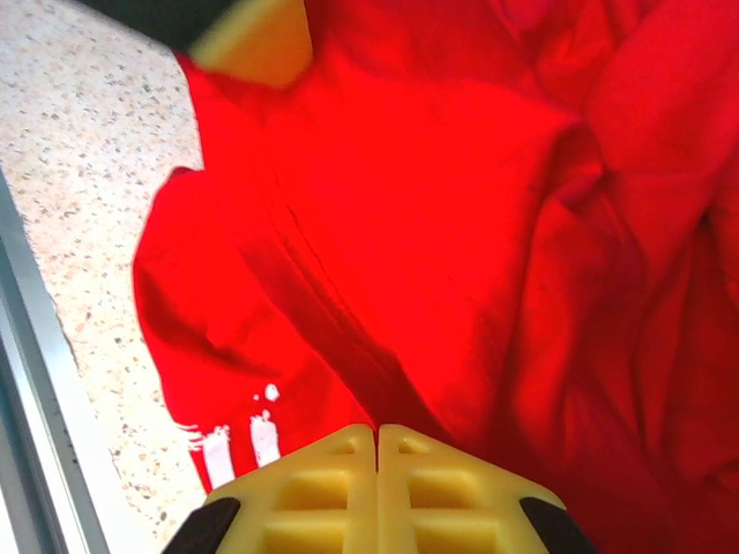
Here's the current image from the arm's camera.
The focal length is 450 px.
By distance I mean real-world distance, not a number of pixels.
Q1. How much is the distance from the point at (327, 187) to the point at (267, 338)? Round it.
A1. 6 centimetres

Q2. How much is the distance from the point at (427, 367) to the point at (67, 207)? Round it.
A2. 21 centimetres

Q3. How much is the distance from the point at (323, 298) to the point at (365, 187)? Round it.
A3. 4 centimetres

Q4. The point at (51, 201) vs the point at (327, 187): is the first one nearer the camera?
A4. no

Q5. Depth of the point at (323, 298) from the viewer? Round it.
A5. 15 centimetres

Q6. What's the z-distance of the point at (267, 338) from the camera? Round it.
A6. 17 centimetres

